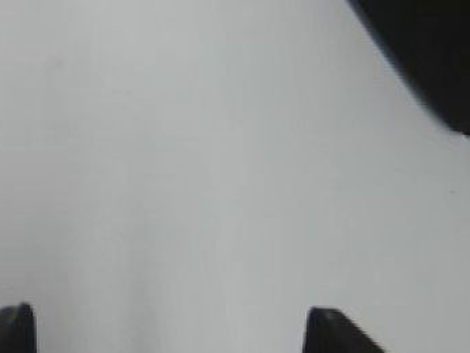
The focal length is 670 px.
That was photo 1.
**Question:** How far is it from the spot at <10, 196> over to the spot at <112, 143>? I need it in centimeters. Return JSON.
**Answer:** {"estimate_cm": 6}

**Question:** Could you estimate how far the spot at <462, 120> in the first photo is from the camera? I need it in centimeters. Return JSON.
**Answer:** {"estimate_cm": 34}

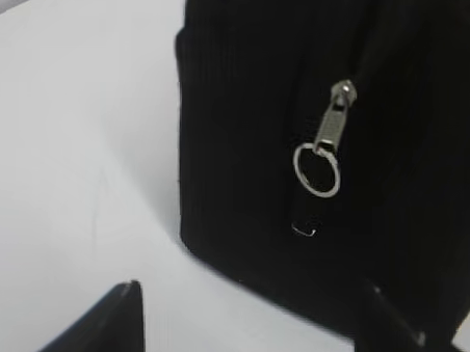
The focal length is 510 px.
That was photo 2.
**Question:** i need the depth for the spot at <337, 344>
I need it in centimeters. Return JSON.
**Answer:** {"estimate_cm": 25}

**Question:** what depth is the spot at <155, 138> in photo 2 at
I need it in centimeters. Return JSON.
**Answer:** {"estimate_cm": 33}

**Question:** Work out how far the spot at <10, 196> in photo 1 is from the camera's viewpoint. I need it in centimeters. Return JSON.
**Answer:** {"estimate_cm": 31}

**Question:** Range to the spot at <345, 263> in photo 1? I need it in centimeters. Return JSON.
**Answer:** {"estimate_cm": 32}

